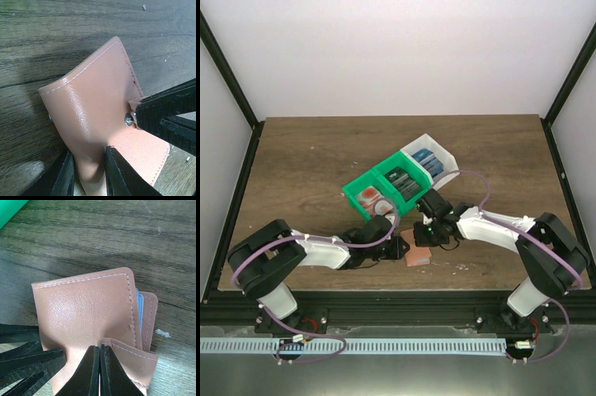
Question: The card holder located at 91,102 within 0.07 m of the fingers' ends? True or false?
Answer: true

